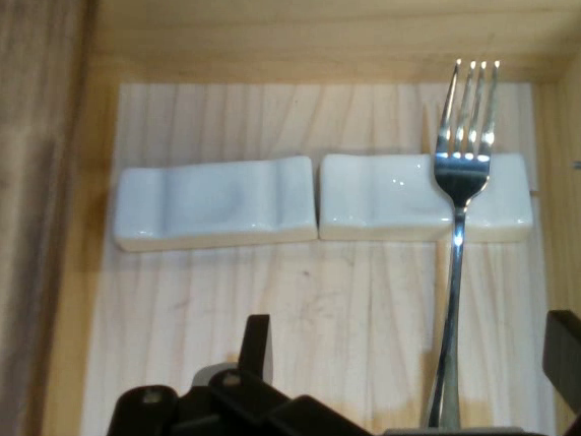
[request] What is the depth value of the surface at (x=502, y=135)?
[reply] approximately 33.7 cm
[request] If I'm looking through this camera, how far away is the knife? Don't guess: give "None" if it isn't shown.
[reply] None
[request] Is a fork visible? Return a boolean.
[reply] true
